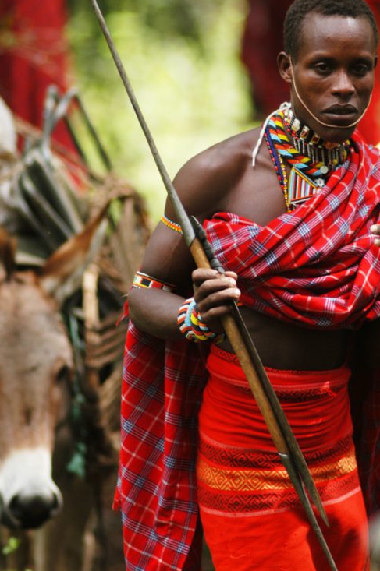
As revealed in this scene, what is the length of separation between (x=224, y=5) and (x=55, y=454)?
20.6m

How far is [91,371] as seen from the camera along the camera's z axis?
308 inches

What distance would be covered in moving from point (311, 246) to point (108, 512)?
7.38 m

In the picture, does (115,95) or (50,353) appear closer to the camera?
(50,353)

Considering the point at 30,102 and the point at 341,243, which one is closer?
the point at 341,243

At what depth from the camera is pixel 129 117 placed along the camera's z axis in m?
24.3

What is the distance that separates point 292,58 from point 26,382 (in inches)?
90.3

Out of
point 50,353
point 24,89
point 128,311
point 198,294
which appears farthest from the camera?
point 24,89

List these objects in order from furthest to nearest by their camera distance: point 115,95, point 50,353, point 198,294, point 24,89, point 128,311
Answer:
point 115,95
point 24,89
point 50,353
point 128,311
point 198,294

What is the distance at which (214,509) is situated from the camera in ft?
17.4

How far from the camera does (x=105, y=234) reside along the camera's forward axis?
27.5 feet

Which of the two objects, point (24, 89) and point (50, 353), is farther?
point (24, 89)

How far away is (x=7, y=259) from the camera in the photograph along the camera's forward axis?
7365 mm

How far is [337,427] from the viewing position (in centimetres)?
535

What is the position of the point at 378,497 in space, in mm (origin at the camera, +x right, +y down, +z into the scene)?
(536, 602, 6064)

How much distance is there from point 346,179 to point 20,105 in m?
9.15

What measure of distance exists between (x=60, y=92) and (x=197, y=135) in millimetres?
11769

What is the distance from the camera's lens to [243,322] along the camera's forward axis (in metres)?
4.84

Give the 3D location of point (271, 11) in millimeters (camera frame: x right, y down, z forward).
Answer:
(646, -2185, 16972)

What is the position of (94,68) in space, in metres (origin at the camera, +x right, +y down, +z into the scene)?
(-0.94, -2.14, 21.02)

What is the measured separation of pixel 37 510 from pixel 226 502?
4.77 ft

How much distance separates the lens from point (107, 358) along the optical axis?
7835 mm

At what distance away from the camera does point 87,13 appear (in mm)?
20952
